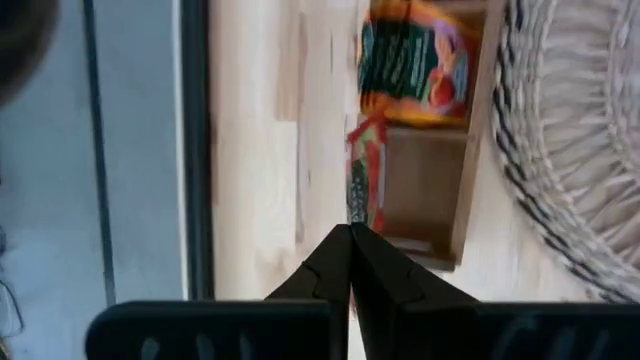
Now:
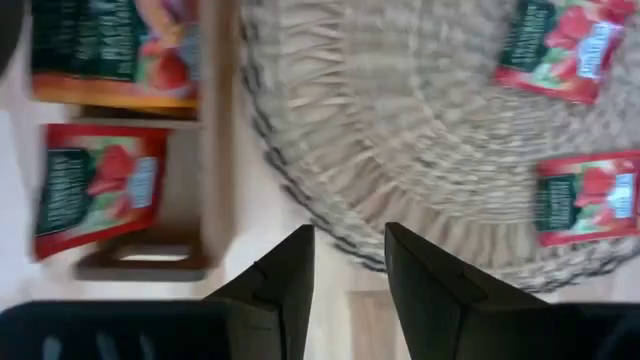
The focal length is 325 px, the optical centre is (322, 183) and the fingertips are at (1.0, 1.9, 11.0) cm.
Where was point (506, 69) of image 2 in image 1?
out of view
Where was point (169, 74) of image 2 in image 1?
[442, 94]
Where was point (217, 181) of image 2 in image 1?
[466, 188]
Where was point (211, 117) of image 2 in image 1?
[477, 130]
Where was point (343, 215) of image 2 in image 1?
[585, 239]
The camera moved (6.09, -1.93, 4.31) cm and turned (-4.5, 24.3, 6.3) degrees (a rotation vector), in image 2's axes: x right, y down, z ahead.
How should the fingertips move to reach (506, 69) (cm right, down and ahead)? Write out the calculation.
Match in image 1: out of view, so can't triangulate
Depth by eye ≈ 21.5 cm
Right of the camera ≈ 12.3 cm
Down from the camera ≈ -7.7 cm
Offset = (right, down, depth) - fingertips = (12.3, -7.7, 21.5) - (1.0, 1.9, 11.0) = (11.3, -9.6, 10.5) cm
Would closing now pinch that exact spot? no
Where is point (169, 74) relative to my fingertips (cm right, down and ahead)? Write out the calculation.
Match in image 1: (442, 94)
Lens distortion: small
Corrected for the turn = (442, 94) rotated by (4.5, -24.3, -6.3) degrees = (289, 66)
Shift in x = 289 - 169 = 120 px
Pixels from centre = 289 - 322 = -33 px
Depth = (focal length · move right - pixels from centre · move ahead) / shift = (325 · 6.09 - (-33) · 4.31) / 120 = (1979.25 - (-142.23)) / 120 = 2121.48 / 120 = 17.7 cm
Right of the camera = (x - centre x) · depth / focal length = (169 - 322) · 17.7 / 325 = -8.3 cm
Down from the camera = (y - centre y) · depth / focal length = (74 - 183) · 17.7 / 325 = -5.9 cm
Offset = (right, down, depth) - fingertips = (-8.3, -5.9, 17.7) - (1.0, 1.9, 11.0) = (-9.3, -7.8, 6.7) cm
Would closing now pinch that exact spot? no
